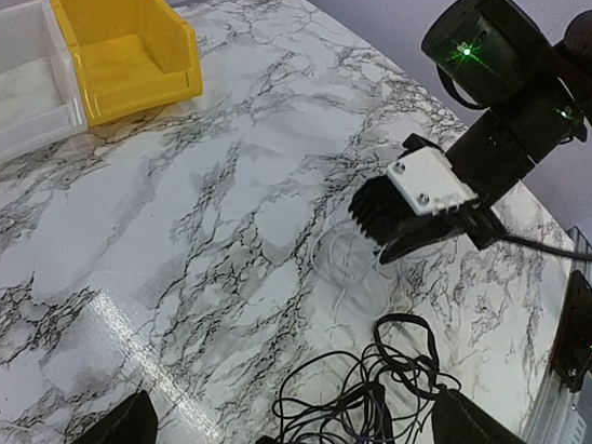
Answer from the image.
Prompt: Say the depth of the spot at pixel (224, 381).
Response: ~24.2 centimeters

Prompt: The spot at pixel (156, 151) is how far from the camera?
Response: ~32.3 centimeters

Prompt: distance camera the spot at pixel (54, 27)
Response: ~26.3 centimeters

